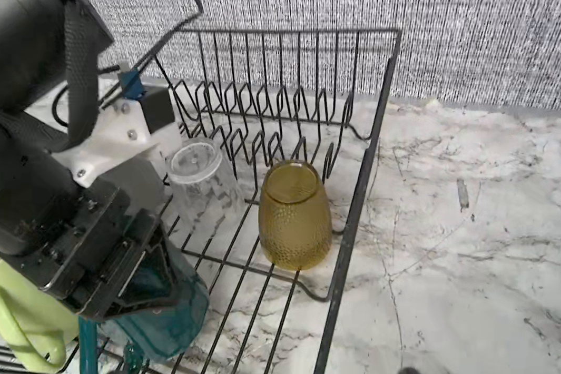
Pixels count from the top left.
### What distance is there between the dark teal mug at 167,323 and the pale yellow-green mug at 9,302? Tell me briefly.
About 5 inches, straight-line.

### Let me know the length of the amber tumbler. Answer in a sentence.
I make the amber tumbler about 4 inches.

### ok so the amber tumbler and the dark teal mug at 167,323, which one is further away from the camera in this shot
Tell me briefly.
The amber tumbler.

